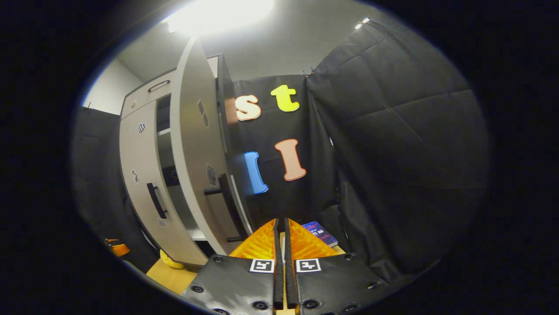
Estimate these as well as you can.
Prompt: How far does the surface at <375, 178> lie from the point of view of this shot (cm)?
Response: 64.1

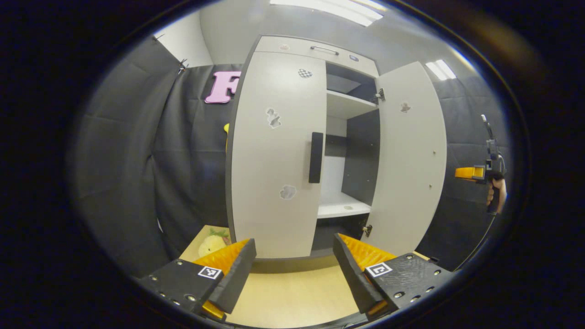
Prompt: How far does the surface at <360, 186> lie from the point of view of this shot (cm)?
Response: 60.7

